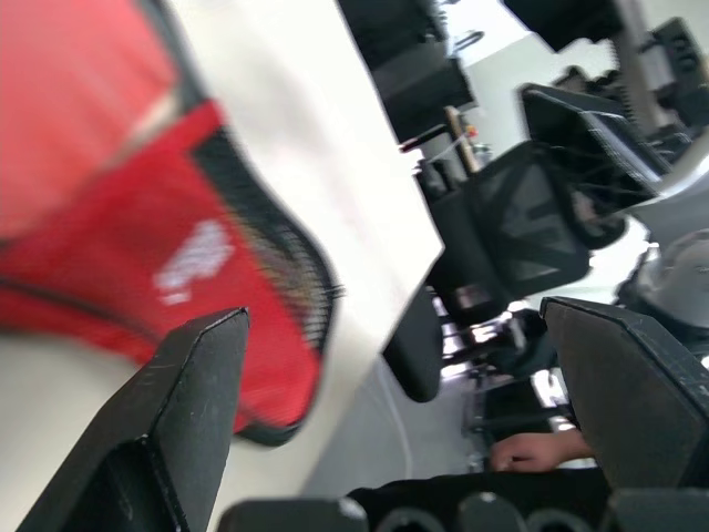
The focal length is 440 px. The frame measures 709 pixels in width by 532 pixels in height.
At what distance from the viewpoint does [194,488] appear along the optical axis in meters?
0.067

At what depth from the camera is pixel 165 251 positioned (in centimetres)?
16.6

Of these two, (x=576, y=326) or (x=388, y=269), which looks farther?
(x=388, y=269)

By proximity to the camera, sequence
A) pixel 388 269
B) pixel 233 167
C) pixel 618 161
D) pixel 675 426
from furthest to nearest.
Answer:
pixel 388 269 > pixel 233 167 > pixel 618 161 > pixel 675 426

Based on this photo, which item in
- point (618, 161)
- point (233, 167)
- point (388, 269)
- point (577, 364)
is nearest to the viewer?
point (577, 364)

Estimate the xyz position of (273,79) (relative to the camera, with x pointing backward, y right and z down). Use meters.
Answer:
(-0.337, -0.063, -0.147)

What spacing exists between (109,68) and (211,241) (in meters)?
0.082

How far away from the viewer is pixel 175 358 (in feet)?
0.230

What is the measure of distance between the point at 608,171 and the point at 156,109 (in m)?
0.194

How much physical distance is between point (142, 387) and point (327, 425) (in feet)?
0.607

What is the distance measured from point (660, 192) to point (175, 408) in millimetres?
185

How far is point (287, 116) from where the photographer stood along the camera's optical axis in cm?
33.7

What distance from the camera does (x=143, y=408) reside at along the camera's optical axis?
0.061 metres

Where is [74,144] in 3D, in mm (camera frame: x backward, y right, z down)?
(-152, -98, -44)

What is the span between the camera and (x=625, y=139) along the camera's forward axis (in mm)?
159

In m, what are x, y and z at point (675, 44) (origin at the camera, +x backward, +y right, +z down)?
(-0.183, 0.136, -0.095)

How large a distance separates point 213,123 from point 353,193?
0.665 feet

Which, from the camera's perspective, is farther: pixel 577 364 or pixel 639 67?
pixel 639 67

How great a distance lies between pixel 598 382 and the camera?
0.082 m

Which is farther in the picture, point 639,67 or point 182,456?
point 639,67

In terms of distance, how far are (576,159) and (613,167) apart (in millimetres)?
13

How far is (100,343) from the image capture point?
0.445 ft

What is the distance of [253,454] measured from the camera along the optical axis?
0.598 feet
